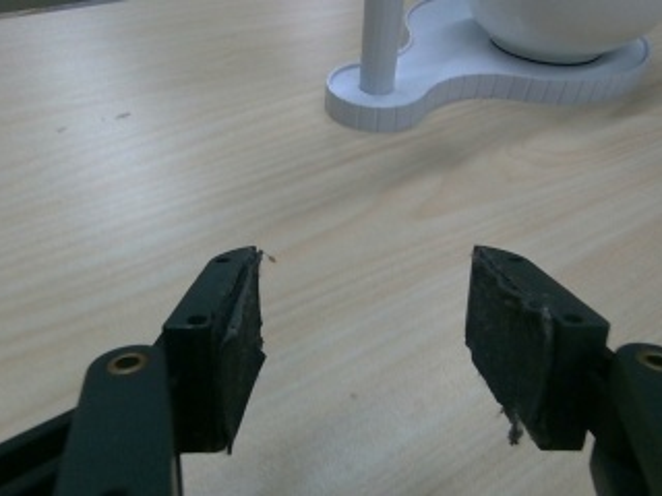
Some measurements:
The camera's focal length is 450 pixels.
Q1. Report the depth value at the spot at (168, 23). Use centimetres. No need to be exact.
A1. 35cm

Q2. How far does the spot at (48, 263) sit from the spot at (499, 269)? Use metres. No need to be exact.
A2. 0.17m

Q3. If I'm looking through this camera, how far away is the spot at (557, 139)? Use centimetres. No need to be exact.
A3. 25cm

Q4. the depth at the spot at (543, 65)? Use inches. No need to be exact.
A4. 11in

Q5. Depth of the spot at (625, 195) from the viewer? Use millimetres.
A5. 212mm

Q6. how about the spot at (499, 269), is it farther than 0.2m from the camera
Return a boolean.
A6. False

